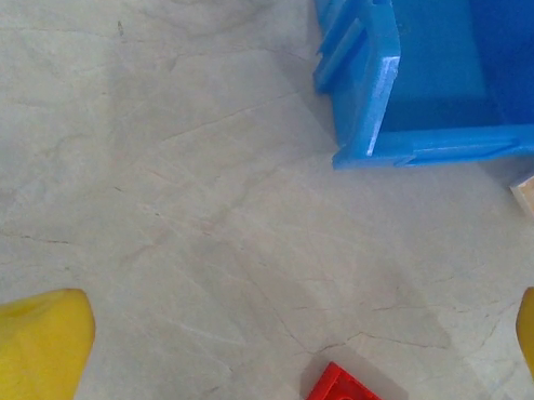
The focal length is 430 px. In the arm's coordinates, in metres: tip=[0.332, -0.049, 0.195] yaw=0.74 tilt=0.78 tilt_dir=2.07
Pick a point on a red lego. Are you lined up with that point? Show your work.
Red lego: pixel (344, 390)
Where the gripper would land if lowered vertically: (235, 292)
Error right in the image ≈ 0.062 m
Error up in the image ≈ -0.054 m
Image right, in the arm's axes = (cos(yaw), sin(yaw)) = (cos(0.74), sin(0.74)) = (0.738, 0.674)
Image up, in the arm's axes = (-sin(yaw), cos(yaw)) = (-0.674, 0.738)
Move = error right × image right + error up × image up = 0.062 × (0.738, 0.674) + (-0.054) × (-0.674, 0.738) = (0.082, 0.002) m
Target = tip + move = (0.332, -0.049) + (0.082, 0.002) = (0.414, -0.047) m
Length of the move = √(0.082² + 0.002²) = 0.082 m
Lined up (within 0.02 m)? 0.082 ≥ 0.02, so no
